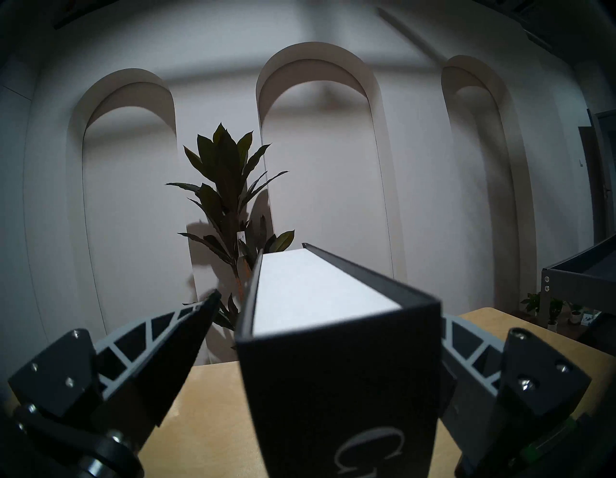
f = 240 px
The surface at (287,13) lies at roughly 1.32m from the camera.
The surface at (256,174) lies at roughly 1.33m from the camera.
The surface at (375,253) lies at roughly 1.63m from the camera.
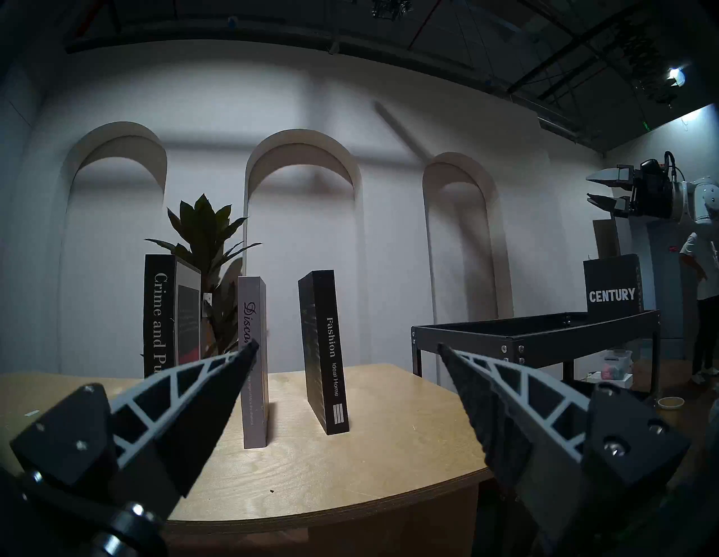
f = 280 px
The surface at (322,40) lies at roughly 1.95m from the camera.
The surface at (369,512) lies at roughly 0.24m from the camera.
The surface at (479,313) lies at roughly 2.29m from the camera.
